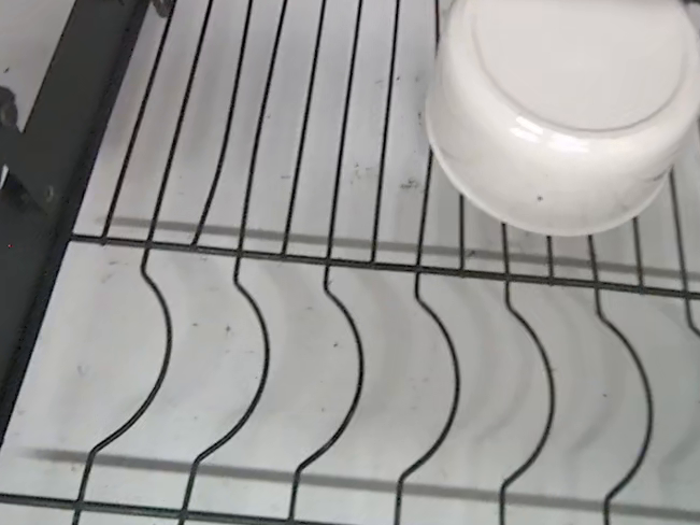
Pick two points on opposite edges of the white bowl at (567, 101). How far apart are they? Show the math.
Physical span ≈ 9.6 cm
Edges: (435, 61), (697, 127)
Span in pixels = √((697 - 435)² + (127 - 61)²) = 270 px
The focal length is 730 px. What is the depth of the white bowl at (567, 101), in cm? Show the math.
Distance from the camera = focal length · physical span / span in pixels = 730 · 9.6 / 270 = 26.0 cm
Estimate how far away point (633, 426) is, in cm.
27.8
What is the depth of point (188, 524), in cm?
25.4
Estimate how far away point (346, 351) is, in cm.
28.5
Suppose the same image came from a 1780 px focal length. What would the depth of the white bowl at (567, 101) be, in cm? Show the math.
Distance from the camera = focal length · physical span / span in pixels = 1780 · 9.6 / 270 = 63.3 cm
